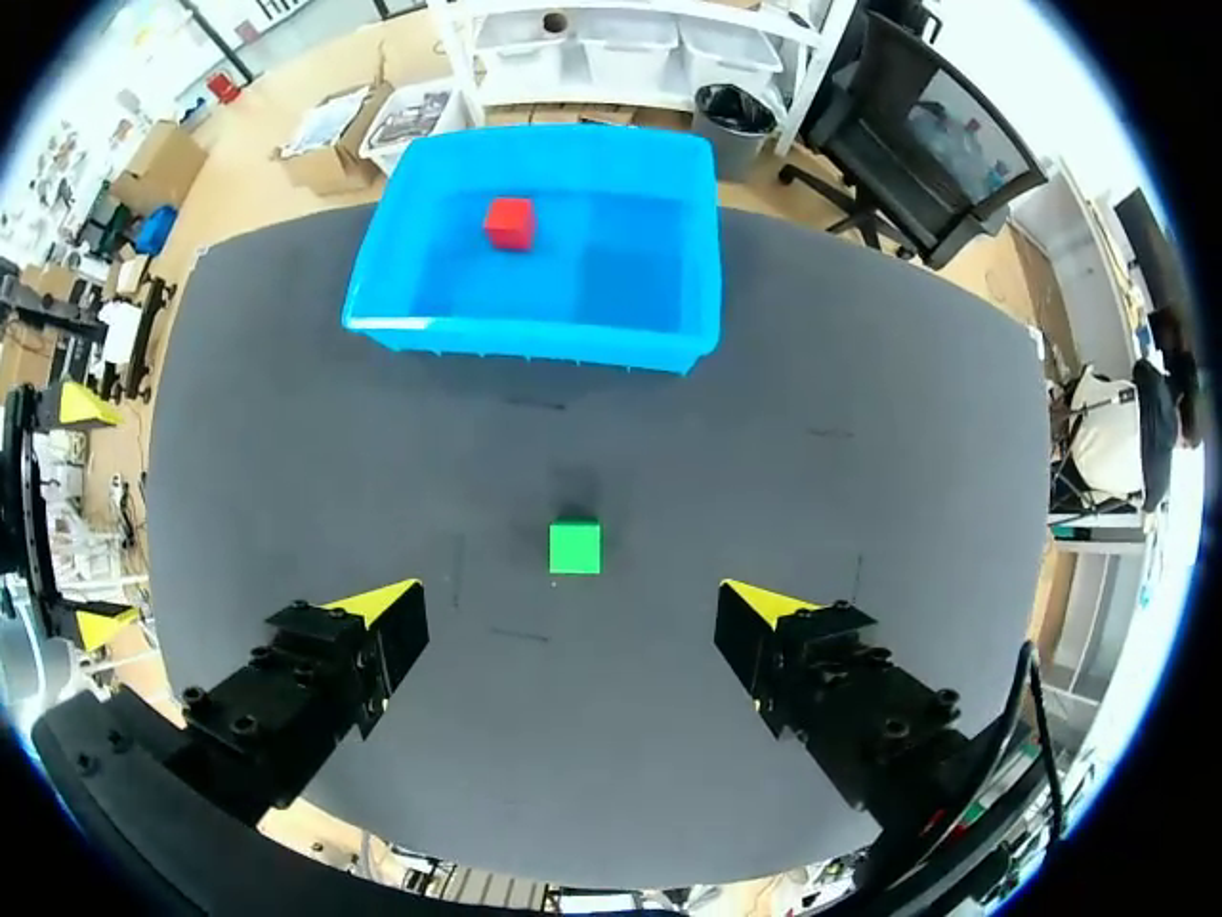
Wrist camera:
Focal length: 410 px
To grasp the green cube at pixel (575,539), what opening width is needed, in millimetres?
29
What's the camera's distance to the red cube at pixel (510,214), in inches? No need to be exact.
10
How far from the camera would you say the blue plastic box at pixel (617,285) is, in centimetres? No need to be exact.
27
